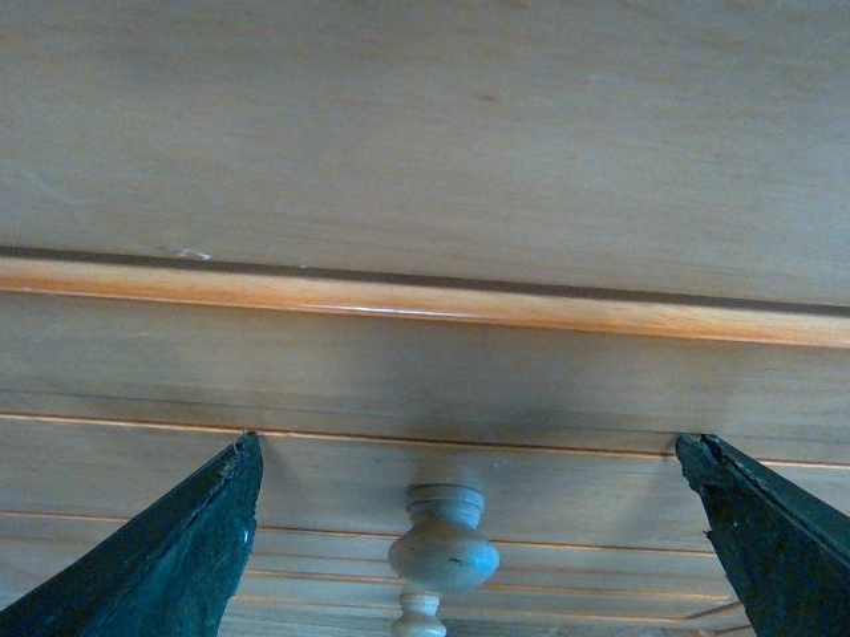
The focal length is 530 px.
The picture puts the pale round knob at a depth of 11.1 centimetres.
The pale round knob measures 1.9 centimetres across.
